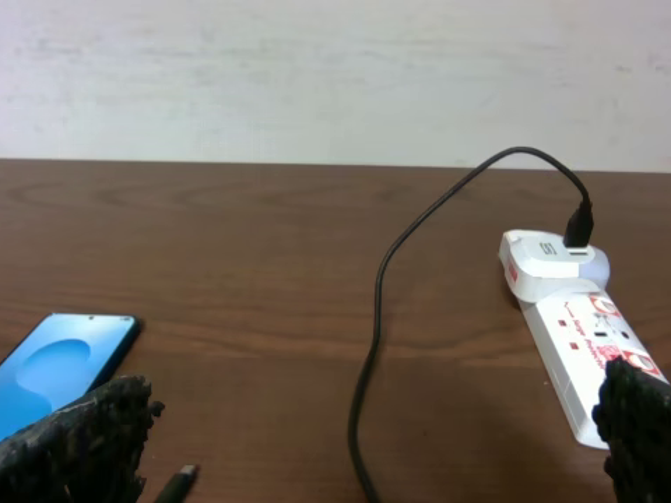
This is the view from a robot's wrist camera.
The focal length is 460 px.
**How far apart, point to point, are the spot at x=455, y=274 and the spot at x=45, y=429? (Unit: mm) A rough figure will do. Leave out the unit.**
356

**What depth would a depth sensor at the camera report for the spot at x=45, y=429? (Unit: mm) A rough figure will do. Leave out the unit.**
73

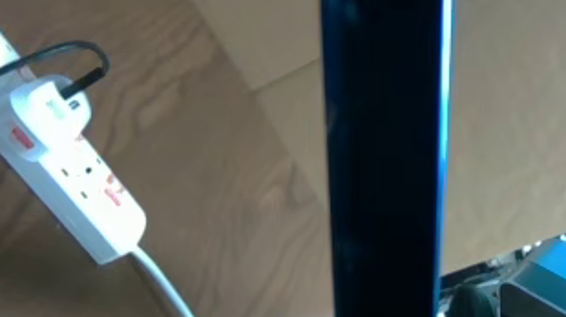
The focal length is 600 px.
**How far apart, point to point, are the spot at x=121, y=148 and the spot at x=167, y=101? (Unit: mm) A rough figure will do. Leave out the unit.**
124

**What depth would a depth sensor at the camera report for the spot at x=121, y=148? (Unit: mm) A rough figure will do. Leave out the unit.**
620

